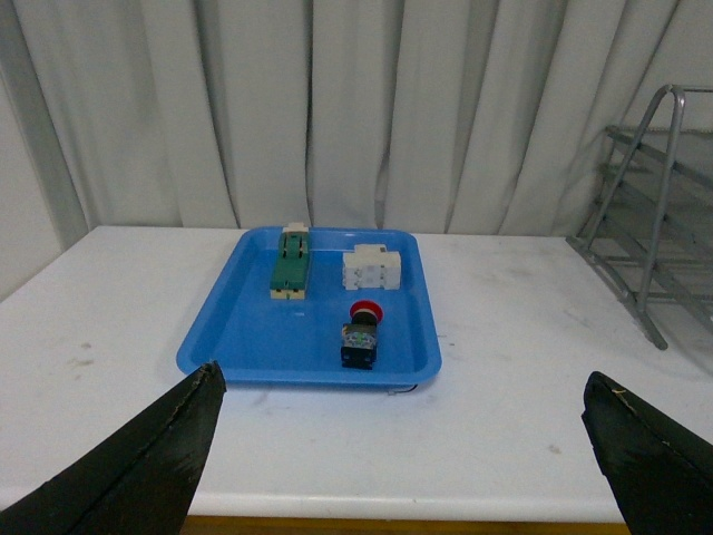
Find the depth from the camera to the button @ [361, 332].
Roughly 0.465 m.
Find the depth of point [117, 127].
Roughly 0.640 m.
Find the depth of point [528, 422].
Roughly 0.412 m.
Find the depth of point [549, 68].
Roughly 0.586 m.
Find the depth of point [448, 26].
Roughly 0.552 m.
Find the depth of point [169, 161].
Roughly 0.659 m.
